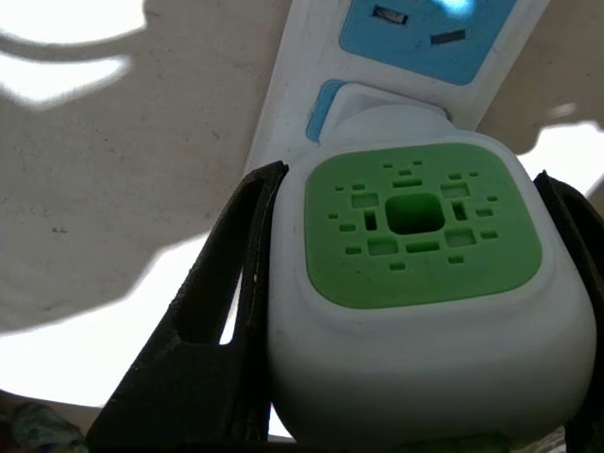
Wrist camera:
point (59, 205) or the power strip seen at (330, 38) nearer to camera The power strip seen at (330, 38).
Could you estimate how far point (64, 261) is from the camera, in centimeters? 22.0 centimeters.
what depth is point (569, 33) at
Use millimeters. 156 millimeters.
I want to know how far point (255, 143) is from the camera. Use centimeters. 17.9 centimeters.
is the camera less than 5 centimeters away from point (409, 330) No.
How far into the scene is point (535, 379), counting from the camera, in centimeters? 6.9 centimeters.
